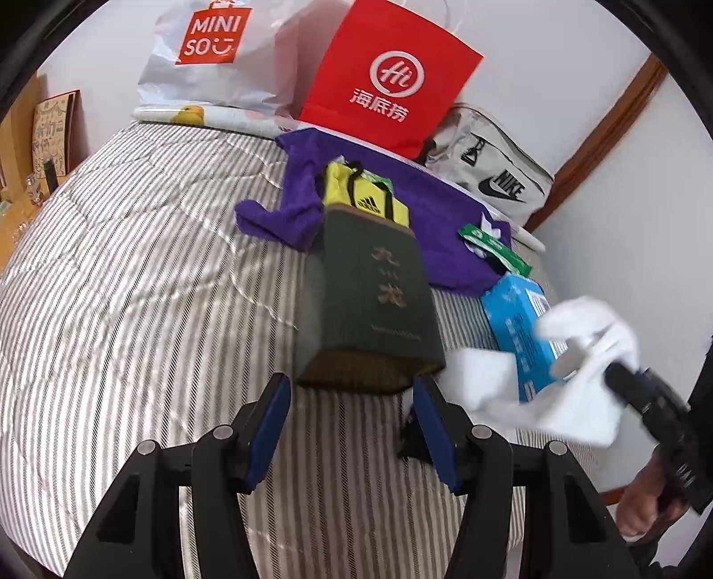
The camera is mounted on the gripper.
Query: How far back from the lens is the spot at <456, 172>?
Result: 0.444m
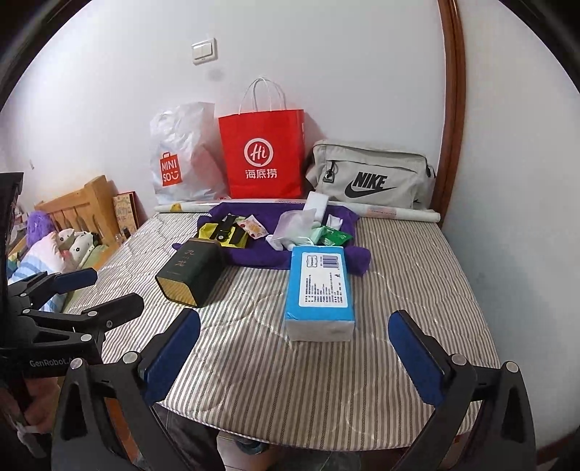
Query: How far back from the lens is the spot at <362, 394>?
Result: 0.229m
